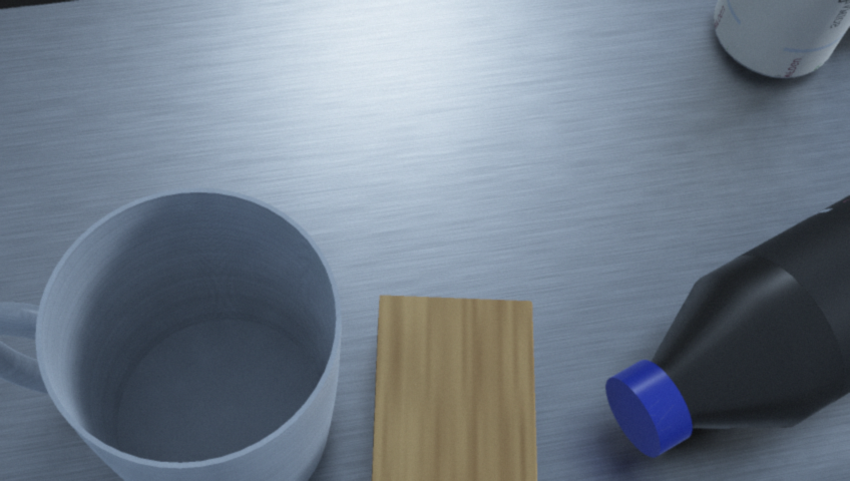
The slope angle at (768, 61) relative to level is 90°.
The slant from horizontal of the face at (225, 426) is 0°.
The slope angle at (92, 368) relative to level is 87°.
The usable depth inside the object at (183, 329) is 9 cm.
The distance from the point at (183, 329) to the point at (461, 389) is 11 cm.
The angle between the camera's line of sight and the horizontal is 63°.
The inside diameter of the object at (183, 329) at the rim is 8 cm.
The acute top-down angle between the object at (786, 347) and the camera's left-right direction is 30°.
